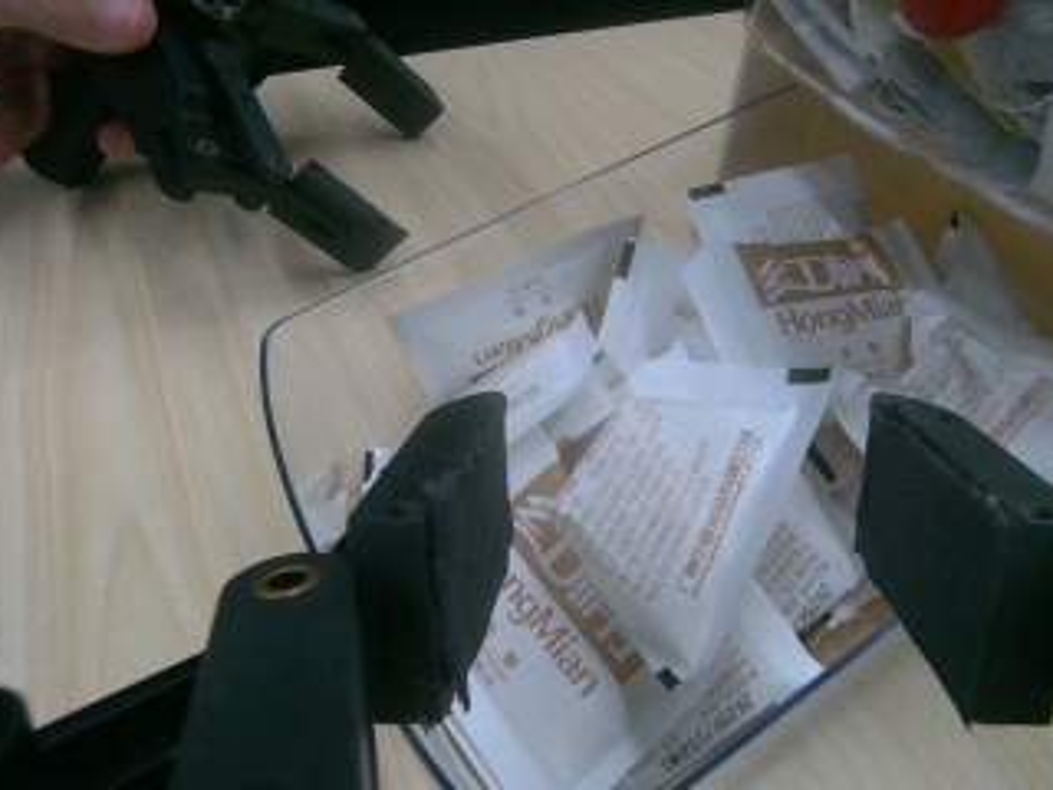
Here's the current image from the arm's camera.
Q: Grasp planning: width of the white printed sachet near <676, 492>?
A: 0.041 m.
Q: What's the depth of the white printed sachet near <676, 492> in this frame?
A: 0.143 m.
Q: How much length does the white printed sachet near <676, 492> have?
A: 0.060 m.
